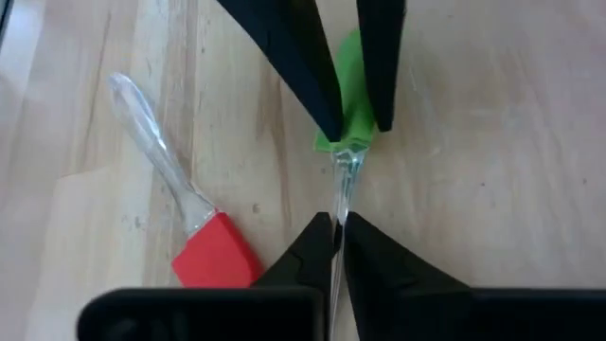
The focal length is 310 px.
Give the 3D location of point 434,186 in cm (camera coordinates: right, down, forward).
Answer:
(4.3, 0.5, 9.9)

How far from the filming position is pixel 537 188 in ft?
0.294

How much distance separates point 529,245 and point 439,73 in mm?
64

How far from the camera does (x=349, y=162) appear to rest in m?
0.109

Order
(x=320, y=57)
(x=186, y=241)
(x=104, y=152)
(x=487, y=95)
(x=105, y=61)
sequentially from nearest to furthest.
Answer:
(x=320, y=57) → (x=487, y=95) → (x=186, y=241) → (x=104, y=152) → (x=105, y=61)

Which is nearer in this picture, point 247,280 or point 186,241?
point 247,280

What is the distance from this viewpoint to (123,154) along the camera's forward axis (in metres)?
0.154

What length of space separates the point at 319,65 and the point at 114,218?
123 mm

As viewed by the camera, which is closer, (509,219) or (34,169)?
(509,219)

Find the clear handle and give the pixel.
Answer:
[343,185]

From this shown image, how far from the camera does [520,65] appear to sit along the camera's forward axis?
0.102 m

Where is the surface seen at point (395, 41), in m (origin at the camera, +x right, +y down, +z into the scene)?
(0.024, -0.034, 0.080)

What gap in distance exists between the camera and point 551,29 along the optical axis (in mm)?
102

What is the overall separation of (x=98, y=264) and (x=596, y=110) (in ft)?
0.651

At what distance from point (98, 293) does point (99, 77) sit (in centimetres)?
12.4

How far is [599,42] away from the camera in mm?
96

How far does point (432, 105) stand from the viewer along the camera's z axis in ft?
0.354

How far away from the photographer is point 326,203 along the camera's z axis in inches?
4.33
